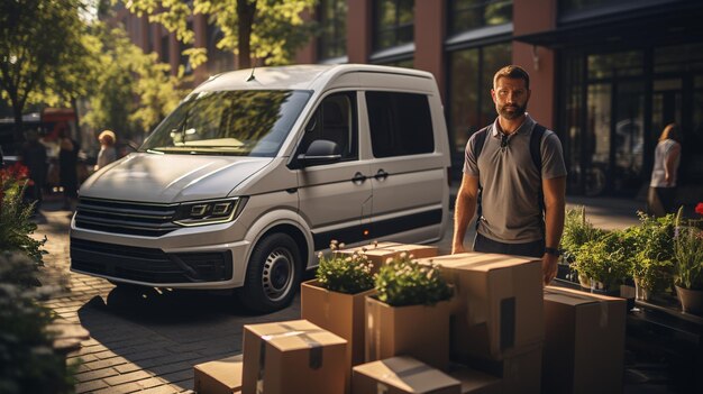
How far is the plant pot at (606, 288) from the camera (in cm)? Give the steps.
Edges: (590, 286), (620, 290)
Actual size: about 21.1 cm
Size in pixels = sqrt((620 - 590)^2 + (290 - 286)^2) = 30 px
Focal length: about 740 px
Distance = focal length * actual size / size in pixels = 740 * 21.1 / 30 = 520.5 cm
